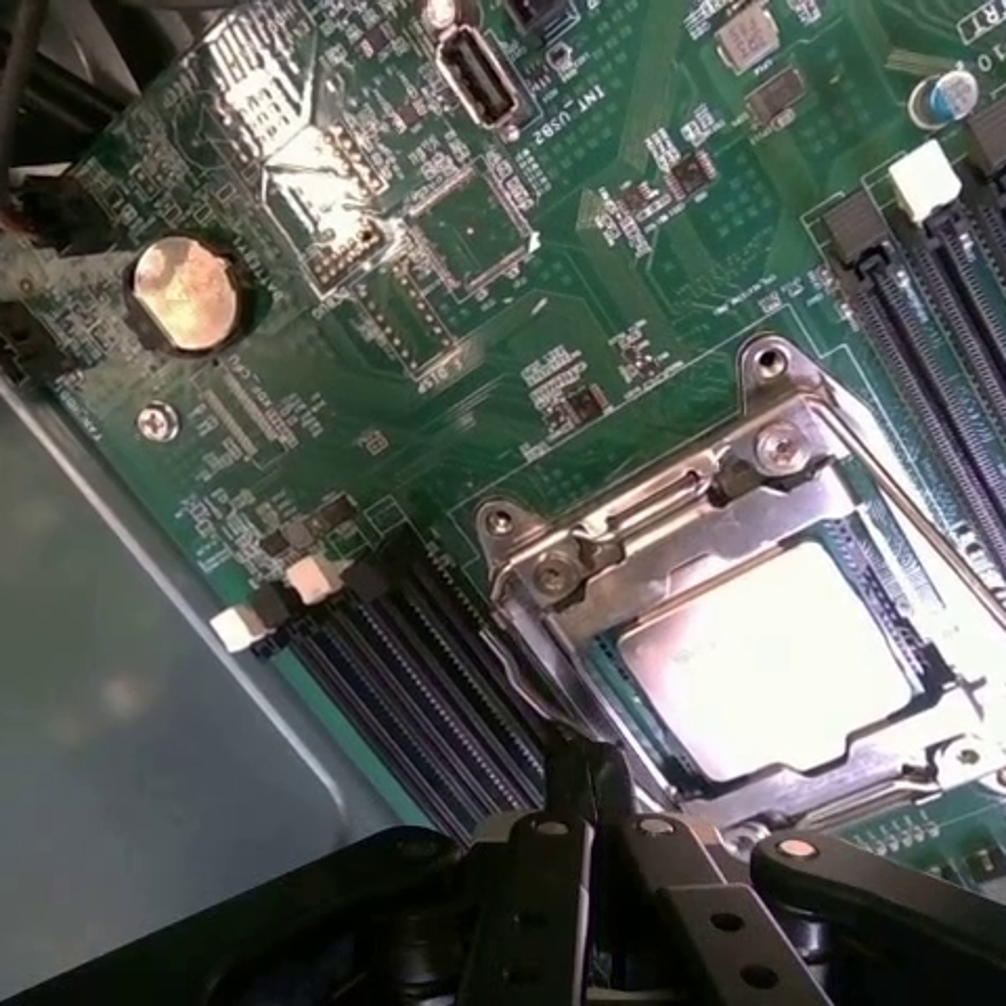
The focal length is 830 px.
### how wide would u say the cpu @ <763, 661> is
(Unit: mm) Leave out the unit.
43

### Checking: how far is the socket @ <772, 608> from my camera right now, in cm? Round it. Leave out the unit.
15

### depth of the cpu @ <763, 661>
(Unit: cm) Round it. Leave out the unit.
15

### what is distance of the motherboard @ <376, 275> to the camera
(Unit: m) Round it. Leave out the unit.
0.15

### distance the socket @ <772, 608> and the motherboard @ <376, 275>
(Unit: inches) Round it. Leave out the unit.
4

